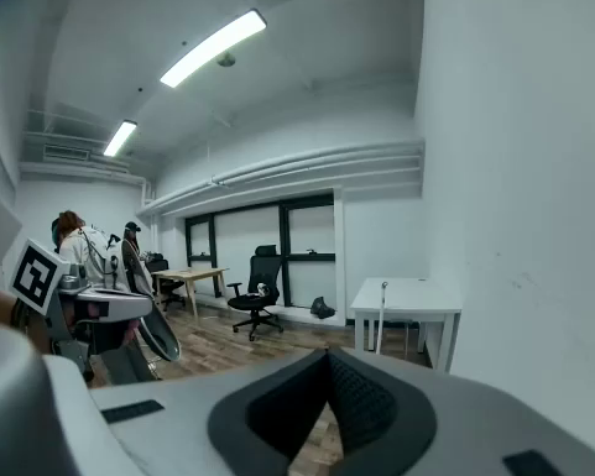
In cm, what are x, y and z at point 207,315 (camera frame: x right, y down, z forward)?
(-156.3, 128.1, 293.0)

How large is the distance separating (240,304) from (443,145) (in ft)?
8.139

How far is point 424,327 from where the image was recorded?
1.409 metres

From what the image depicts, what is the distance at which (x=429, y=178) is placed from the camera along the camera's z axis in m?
1.399

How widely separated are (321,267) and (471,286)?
7.082 feet

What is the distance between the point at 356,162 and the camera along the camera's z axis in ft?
7.061

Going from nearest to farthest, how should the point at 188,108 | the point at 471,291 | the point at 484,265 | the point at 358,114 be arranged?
the point at 484,265
the point at 471,291
the point at 358,114
the point at 188,108

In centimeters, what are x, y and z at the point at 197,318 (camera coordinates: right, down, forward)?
(-155.5, 117.9, 258.8)

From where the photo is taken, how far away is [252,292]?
260.8 centimetres

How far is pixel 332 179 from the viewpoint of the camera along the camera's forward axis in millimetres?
2343

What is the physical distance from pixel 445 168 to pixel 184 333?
335.6cm

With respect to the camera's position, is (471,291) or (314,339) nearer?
(471,291)

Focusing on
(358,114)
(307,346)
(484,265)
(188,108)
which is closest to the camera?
(484,265)

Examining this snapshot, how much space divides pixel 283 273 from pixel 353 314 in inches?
49.60

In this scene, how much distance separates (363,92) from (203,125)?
9.207ft

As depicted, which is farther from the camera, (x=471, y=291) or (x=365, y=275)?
(x=365, y=275)

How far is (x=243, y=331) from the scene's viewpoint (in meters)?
2.329

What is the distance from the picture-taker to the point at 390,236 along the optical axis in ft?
6.641

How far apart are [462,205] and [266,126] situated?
2.774m

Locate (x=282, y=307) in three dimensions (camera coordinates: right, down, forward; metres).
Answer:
(-0.260, 1.122, 2.940)

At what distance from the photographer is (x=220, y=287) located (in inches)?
144.97

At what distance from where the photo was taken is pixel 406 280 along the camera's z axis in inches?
57.63
